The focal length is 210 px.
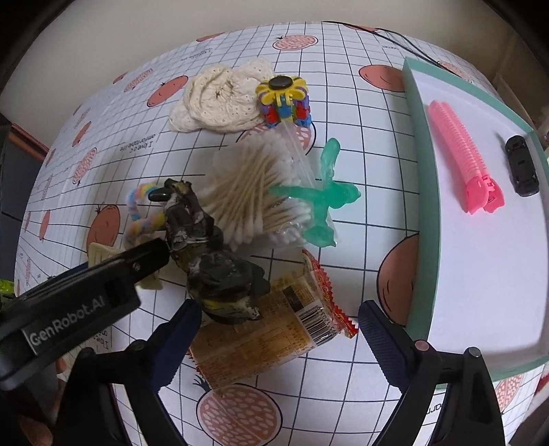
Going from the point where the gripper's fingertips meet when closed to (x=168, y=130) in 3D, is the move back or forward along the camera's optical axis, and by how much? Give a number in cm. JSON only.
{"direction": "forward", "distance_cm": 5.9}

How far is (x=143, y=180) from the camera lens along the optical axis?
0.175m

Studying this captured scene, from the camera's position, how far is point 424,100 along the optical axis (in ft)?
0.460

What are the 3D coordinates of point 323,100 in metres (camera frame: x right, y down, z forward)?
(0.043, -0.131, 0.163)

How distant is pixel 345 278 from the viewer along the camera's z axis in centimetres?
12.6

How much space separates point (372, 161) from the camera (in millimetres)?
141

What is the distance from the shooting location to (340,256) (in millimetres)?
130

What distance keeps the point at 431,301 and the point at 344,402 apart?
8.7 centimetres

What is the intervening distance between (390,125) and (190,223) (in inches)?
7.00

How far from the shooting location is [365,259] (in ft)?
0.415

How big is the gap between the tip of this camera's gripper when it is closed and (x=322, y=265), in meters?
0.034

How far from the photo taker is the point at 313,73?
6.90 inches

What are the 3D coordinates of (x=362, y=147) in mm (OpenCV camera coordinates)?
(67, -73, 145)

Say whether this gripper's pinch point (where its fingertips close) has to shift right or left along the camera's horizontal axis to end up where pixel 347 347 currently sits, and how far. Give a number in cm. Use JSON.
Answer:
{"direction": "right", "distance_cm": 4.3}

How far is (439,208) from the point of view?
0.094 meters

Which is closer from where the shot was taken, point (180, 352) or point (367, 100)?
point (180, 352)

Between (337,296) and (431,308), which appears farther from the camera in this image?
(337,296)

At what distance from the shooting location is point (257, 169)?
0.409 ft

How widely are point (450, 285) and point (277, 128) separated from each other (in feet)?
0.534

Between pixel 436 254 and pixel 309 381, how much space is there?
0.358ft

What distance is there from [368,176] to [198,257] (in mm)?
125

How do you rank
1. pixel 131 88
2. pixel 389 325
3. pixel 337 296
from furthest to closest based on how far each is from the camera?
pixel 131 88 > pixel 337 296 > pixel 389 325

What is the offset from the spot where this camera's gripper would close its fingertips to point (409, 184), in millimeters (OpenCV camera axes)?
(98, -78, 3)

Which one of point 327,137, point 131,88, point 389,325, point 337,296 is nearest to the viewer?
point 389,325

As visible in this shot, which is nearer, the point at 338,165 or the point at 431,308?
the point at 431,308

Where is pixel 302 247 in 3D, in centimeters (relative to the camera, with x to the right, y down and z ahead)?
(1.6, 0.5, 13.4)
